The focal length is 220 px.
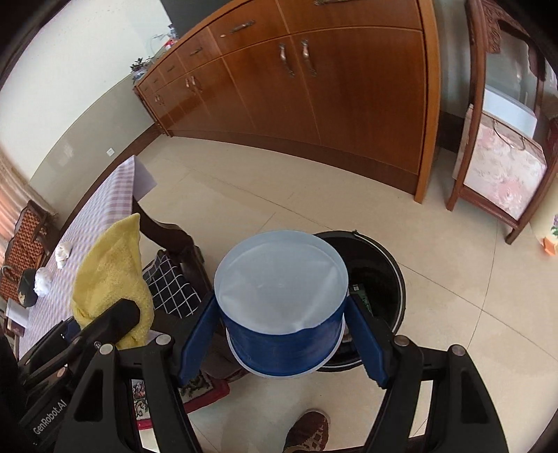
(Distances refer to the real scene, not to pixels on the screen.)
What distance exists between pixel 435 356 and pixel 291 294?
73 millimetres

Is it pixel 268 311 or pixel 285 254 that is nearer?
pixel 268 311

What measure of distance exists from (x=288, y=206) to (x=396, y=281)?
1.803ft

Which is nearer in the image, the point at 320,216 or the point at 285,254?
the point at 285,254

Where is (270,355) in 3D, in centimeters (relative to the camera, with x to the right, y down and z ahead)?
(-0.5, 5.7, 9.5)

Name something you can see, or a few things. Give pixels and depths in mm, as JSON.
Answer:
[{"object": "black bin", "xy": [391, 279], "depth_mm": 325}]

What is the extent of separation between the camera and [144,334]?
105mm

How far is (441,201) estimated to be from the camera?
1.952 ft

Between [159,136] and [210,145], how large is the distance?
1.47 metres

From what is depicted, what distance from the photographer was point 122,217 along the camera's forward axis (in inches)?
11.90

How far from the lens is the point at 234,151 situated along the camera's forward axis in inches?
45.92

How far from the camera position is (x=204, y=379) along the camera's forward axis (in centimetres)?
42.9

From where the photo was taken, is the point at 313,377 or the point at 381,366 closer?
the point at 381,366

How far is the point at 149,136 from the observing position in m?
2.10

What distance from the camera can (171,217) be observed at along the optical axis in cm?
101.1

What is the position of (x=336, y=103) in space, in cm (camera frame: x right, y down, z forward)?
(17.3, -42.5, 55.5)

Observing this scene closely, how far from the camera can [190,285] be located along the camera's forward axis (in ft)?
1.90

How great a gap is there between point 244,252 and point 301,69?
0.68 meters
